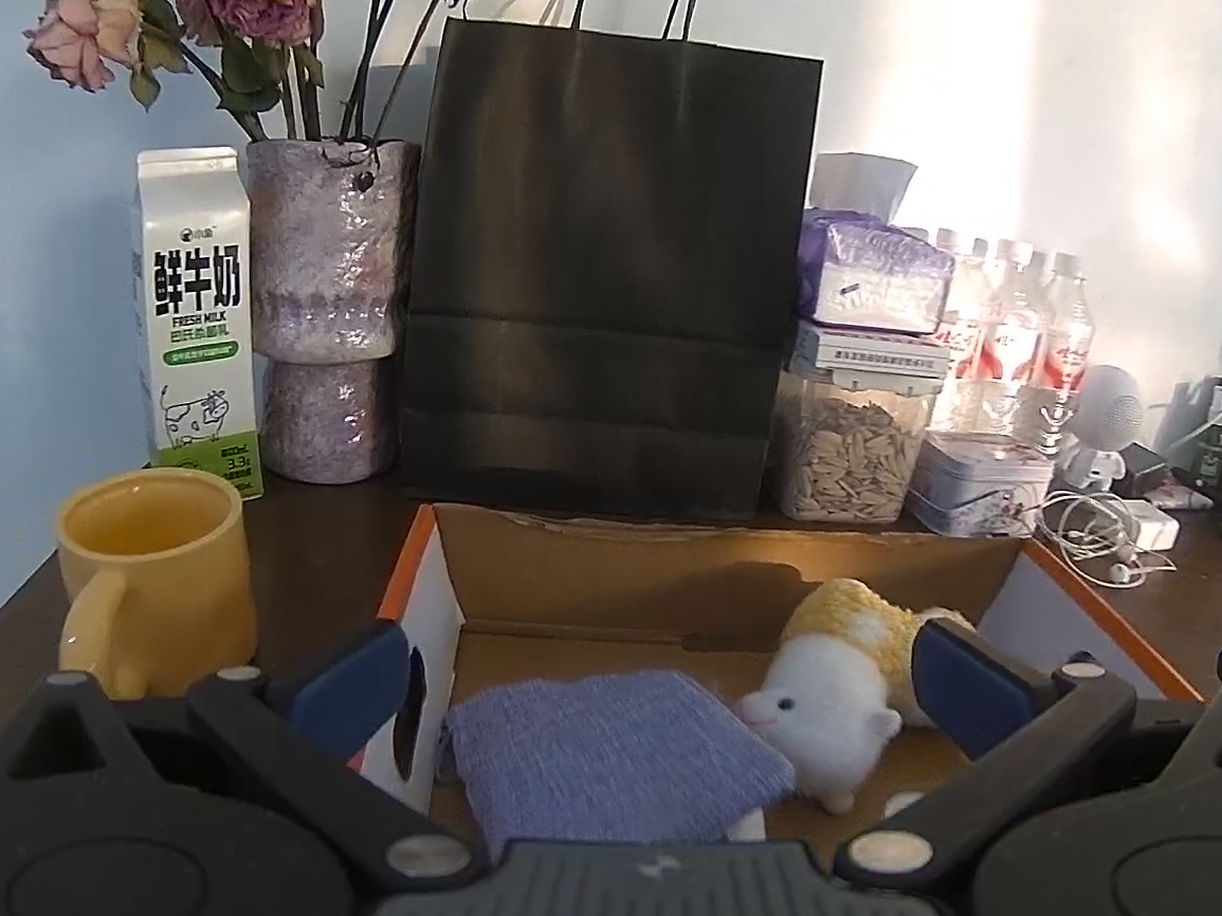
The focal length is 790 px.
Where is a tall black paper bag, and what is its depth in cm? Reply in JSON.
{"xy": [611, 190], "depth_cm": 49.9}
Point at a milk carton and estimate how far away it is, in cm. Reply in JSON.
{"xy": [193, 204], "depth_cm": 40.8}
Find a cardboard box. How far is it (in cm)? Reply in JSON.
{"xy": [493, 596], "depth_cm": 38.8}
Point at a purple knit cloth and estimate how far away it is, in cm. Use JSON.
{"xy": [604, 758], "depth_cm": 25.7}
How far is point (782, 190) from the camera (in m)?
0.498
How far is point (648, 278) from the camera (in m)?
0.516
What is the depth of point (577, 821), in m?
0.234
